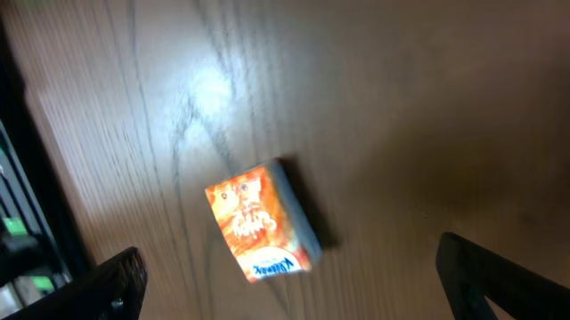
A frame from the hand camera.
Q: The orange packet near (270, 238), left or right of the fingertips, and how much? Tell me briefly.
A: Best guess: 0.8 centimetres to the left.
Q: Measured only along the gripper's pointing direction, how far away from the fingertips is the orange packet near (270, 238)? Tell me briefly.
A: 7.3 centimetres along the approach axis.
